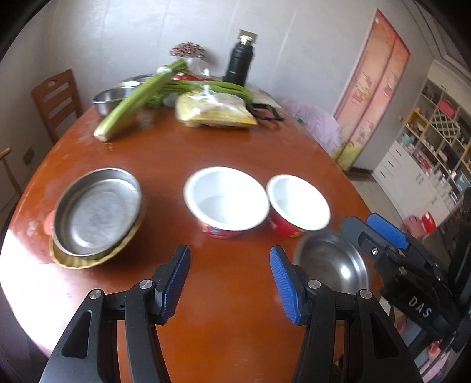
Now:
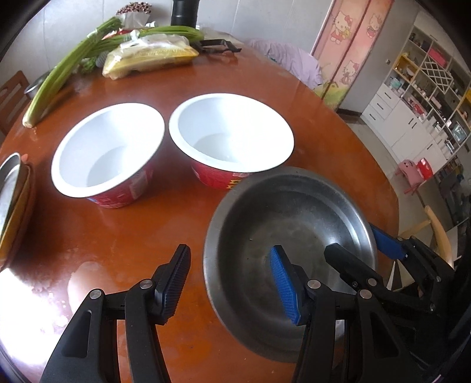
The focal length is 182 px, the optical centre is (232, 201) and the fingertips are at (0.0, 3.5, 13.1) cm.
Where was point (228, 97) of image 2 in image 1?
[292, 179]
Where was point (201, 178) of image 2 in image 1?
[276, 227]
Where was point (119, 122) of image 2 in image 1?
[225, 181]
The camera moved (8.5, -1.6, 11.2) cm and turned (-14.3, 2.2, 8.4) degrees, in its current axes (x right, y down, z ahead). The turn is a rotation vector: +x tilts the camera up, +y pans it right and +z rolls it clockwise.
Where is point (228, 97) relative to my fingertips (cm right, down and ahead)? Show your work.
Match in image 1: (292, 179)
Lens distortion: too large to triangulate
Estimated depth ≈ 16.9 cm
Right of the camera ≈ -0.4 cm
Down from the camera ≈ -10.9 cm
From the fingertips = (right, down, depth) - fingertips = (-0.4, -10.9, 16.9) - (0.0, 3.5, 13.1) = (-0.4, -14.4, 3.8) cm
Would the fingertips close on that exact spot? no
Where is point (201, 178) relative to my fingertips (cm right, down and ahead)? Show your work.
Match in image 1: (276, 227)
Lens distortion: small
Corrected for the turn = (276, 227) rotated by (14.3, -2.2, -8.4) degrees = (269, 175)
Disparity in x = 269 - 201 = 68 px
Pixels from centre = 269 - 232 = 37 px
Depth = (focal length × move right - pixels from centre × move ahead) / disparity = (182 × 8.5 - 37 × 11.2) / 68 = (1547 - 414.4) / 68 = 1132.6 / 68 = 16.7 cm
Right of the camera = (x - centre x) × depth / focal length = (201 - 232) × 16.7 / 182 = -2.8 cm
Down from the camera = (y - centre y) × depth / focal length = (178 - 201) × 16.7 / 182 = -2.1 cm
From the fingertips = (right, down, depth) - fingertips = (-2.8, -2.1, 16.7) - (0.0, 3.5, 13.1) = (-2.8, -5.6, 3.6) cm
Would the fingertips close on that exact spot? no
